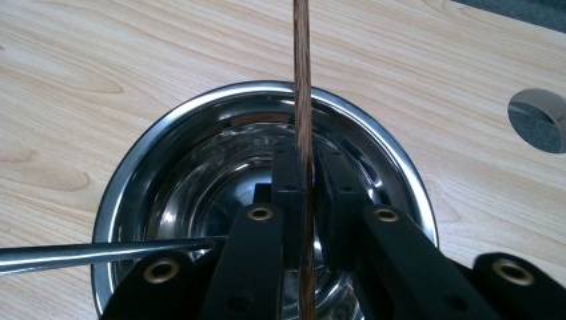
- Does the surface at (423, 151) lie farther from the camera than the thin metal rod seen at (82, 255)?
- yes
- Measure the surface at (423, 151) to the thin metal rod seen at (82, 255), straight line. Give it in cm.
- Roughly 18.8 cm.
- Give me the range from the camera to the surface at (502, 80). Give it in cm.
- It's 20.8 cm away.
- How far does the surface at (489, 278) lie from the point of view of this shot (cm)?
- It's 5.6 cm away.
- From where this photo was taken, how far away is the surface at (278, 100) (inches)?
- 5.6 in, roughly.
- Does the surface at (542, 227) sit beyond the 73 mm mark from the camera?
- yes
